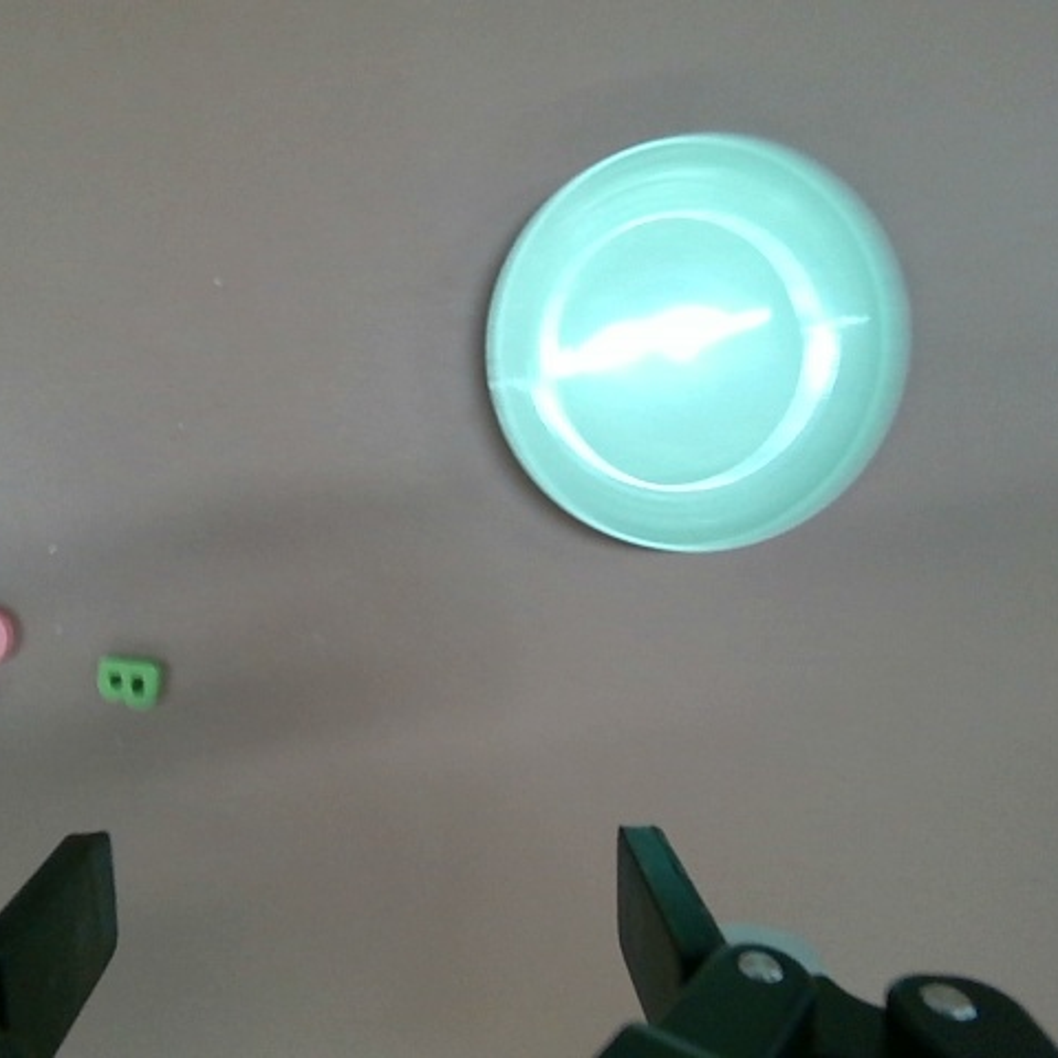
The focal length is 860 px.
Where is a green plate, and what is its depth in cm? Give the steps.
Pixel: (697, 336)
Opposite edges: (488, 342), (907, 342)
Size in the image = 907 - 488 = 419 px
Real size ≈ 20.8 cm
Distance from the camera = focal length × real size / size in the image = 860 × 20.8 / 419 = 42.7 cm
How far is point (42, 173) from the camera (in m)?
0.43
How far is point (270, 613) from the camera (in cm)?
45.5
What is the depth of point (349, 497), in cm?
44.8
